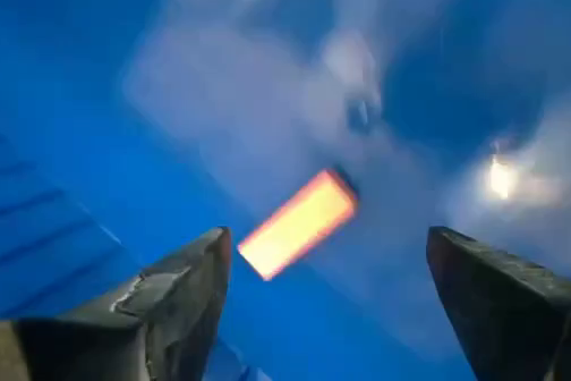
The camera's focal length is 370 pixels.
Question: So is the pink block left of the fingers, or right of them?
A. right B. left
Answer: B

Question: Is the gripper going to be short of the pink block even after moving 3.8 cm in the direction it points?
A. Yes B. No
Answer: A

